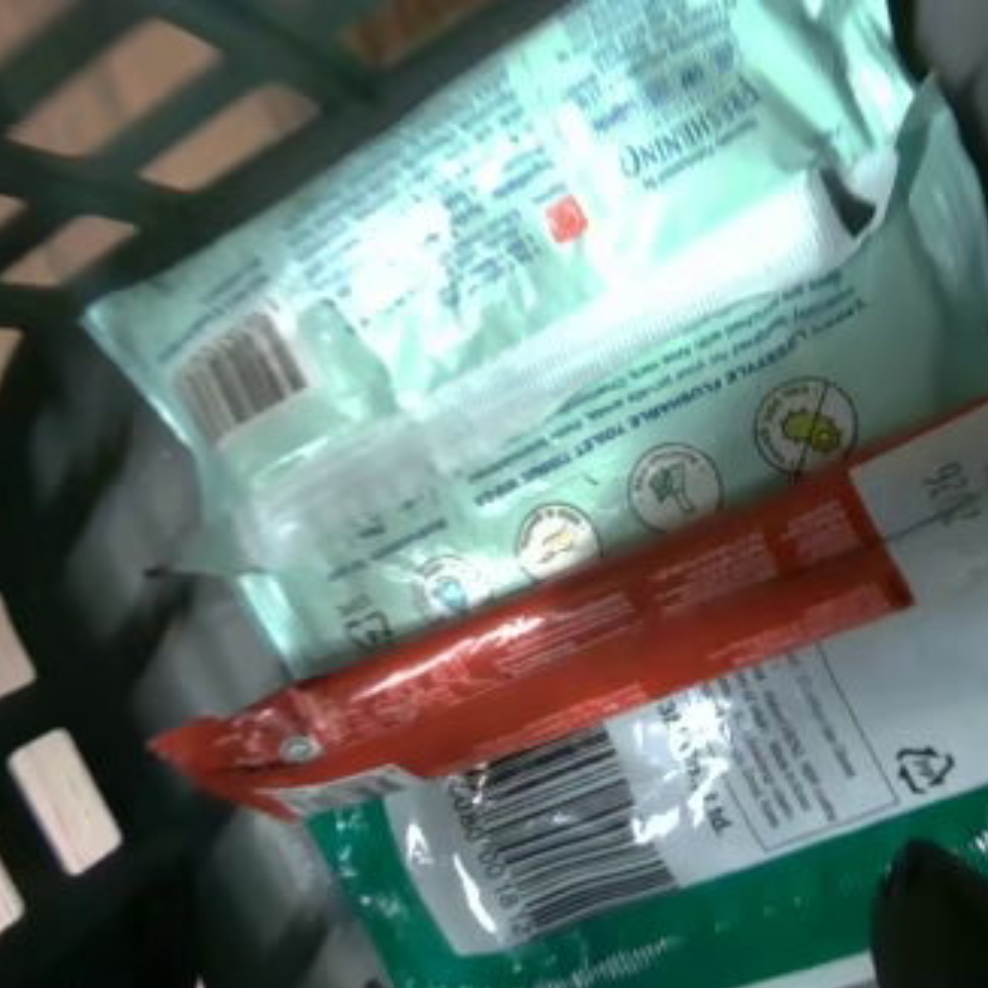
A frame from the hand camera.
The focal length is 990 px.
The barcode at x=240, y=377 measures 1.3 centimeters across.
